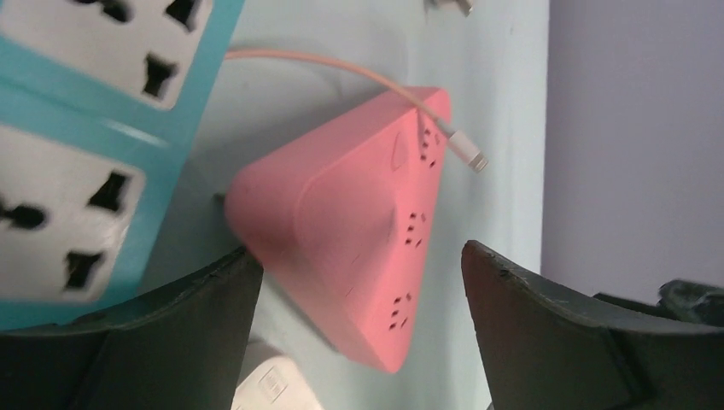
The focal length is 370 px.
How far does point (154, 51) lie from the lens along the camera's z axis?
8.8cm

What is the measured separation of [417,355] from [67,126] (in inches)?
9.81

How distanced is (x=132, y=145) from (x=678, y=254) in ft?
1.750

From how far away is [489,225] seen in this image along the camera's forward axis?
33.6 cm

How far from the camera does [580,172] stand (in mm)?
455

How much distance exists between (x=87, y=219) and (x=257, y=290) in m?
0.068

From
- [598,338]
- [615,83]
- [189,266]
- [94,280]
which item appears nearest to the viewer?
[598,338]

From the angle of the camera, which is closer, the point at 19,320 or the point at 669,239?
the point at 19,320

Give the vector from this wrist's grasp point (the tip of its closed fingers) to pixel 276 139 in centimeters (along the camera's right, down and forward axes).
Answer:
(-3.6, -4.7, 0.7)

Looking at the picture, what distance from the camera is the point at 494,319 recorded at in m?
0.110

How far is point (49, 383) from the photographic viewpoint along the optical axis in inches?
2.07

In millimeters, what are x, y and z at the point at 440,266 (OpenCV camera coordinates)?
(57, 46, 275)

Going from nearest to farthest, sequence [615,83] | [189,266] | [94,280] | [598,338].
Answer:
[598,338], [94,280], [189,266], [615,83]

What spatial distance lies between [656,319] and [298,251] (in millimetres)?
88

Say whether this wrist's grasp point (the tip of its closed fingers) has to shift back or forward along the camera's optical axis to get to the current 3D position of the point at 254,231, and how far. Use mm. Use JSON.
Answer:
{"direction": "back", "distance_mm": 35}

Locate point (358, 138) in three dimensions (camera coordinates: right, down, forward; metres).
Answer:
(-0.002, -0.024, 0.134)

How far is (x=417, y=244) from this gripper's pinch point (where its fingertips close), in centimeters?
5.0

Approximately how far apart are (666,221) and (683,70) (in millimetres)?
163

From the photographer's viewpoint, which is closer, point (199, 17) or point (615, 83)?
point (199, 17)

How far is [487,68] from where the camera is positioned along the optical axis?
29.6 cm

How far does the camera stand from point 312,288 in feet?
0.431

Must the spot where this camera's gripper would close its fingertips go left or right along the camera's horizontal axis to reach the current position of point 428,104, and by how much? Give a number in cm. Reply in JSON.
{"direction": "right", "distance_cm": 3.2}

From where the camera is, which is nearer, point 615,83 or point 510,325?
point 510,325

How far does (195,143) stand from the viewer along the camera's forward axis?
0.131 m

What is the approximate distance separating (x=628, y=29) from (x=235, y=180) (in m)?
0.450

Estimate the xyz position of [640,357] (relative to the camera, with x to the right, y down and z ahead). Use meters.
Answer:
(0.040, 0.022, 0.053)

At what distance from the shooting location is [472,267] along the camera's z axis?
0.132 meters
